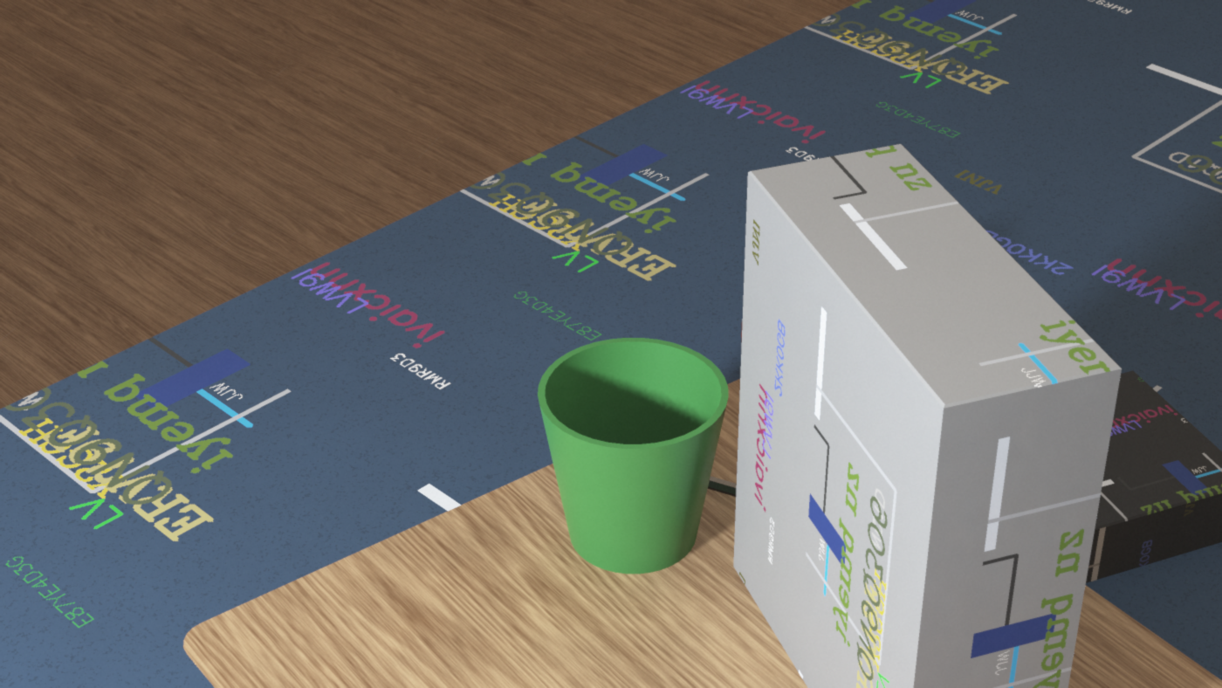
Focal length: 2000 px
Question: Length of the straight line joining pixel [126, 289] and the cup near [633, 484], in inches? Answer in a sentence.
Answer: Measured in 3D, the distance from pixel [126, 289] to the cup near [633, 484] is 62.8 inches.

Question: How far away does pixel [428, 471] sit from the point where this was shot, in inches? Answer in a sentence.
Answer: The depth of pixel [428, 471] is 35.9 inches.

Question: Who is nearer to the camera, pixel [913, 524] or pixel [271, 79]? Answer in a sentence.
Answer: Between pixel [913, 524] and pixel [271, 79], the lens is nearest to pixel [913, 524].

Question: Is the box near [910, 436] nearer to the camera than the cup near [633, 484], or the other way round? Answer in a sentence.
Answer: Out of the cup near [633, 484] and the box near [910, 436], closest to the camera is the box.

Question: Would you say pixel [1143, 44] is behind pixel [126, 289], depth-wise, from the camera's view? Write 1 for yes and 0 for no.
Answer: 0

Question: Report the depth value at pixel [910, 258]. I need it in inches. Answer in a sentence.
Answer: In camera coordinates, pixel [910, 258] has a depth of 27.3 inches.

Question: Guess how far pixel [1033, 204] is from the lens. I need it in inches. Answer in a sentence.
Answer: The image puts pixel [1033, 204] at a depth of 43.6 inches.

